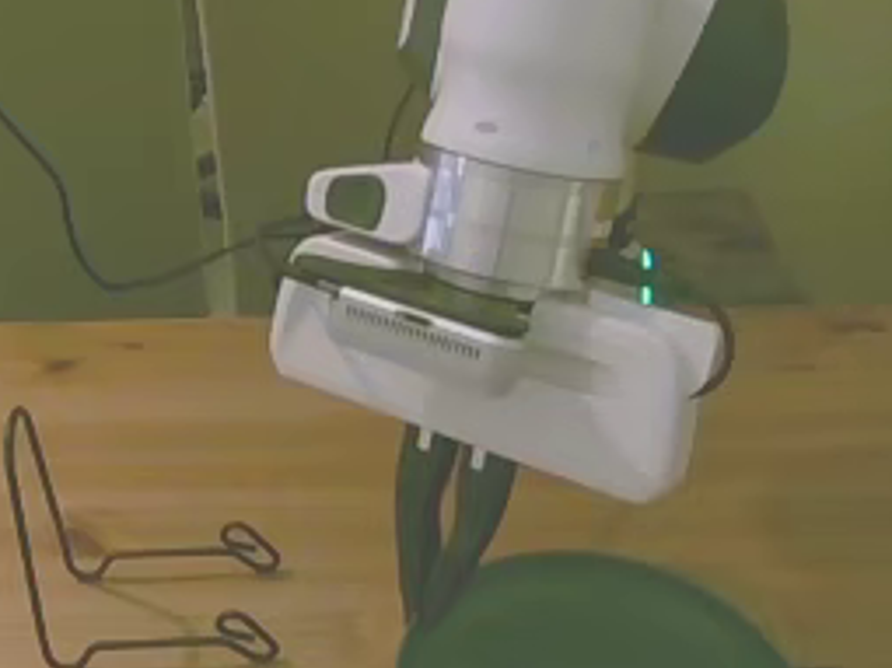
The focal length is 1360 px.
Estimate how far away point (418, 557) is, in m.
0.627
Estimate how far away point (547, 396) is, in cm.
57.1
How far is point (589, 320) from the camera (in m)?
0.555
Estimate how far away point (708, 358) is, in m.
0.548
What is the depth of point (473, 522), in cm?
61.1
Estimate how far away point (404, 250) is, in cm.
58.6
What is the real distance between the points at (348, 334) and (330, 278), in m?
0.027
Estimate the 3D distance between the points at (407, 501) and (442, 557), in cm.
3.0
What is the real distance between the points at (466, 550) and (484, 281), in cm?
13.3
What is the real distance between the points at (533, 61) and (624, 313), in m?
0.106
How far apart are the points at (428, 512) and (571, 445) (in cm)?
8.3
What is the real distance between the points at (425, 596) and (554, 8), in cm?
26.8
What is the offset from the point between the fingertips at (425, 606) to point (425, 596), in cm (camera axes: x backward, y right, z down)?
1.5, -0.1, -0.7
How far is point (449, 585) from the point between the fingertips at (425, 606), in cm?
2.2
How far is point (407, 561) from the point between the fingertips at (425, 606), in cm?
2.8
